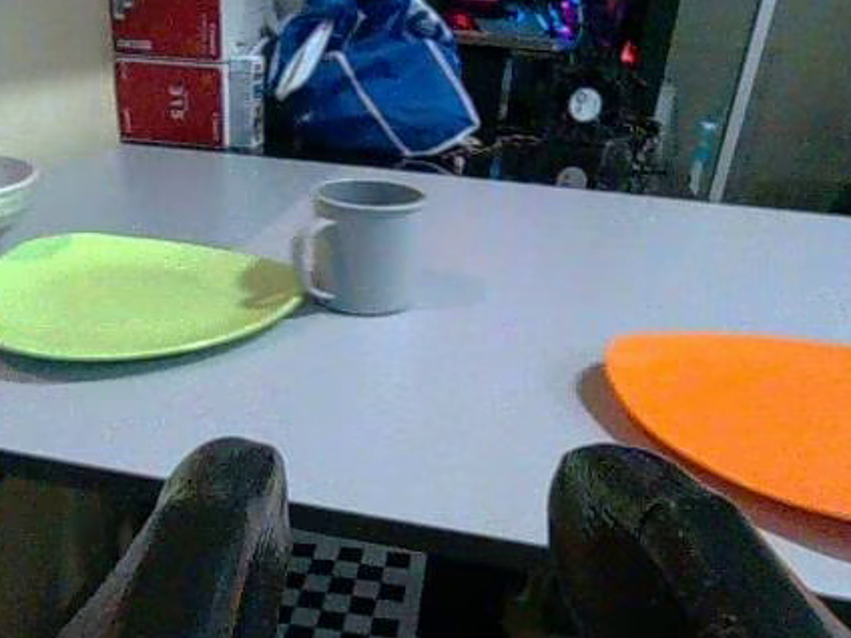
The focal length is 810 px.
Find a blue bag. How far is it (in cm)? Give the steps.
Position in the image: (368, 73)
Opposite edges: (268, 54), (460, 69)
Size in pixels = √((460 − 268)² + (69 − 54)²) = 193 px
Actual size ≈ 24.2 cm
Depth = focal length × actual size / size in pixels = 810 × 24.2 / 193 = 101.6 cm
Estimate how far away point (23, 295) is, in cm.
53.1
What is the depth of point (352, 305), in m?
0.538
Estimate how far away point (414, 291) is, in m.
0.582
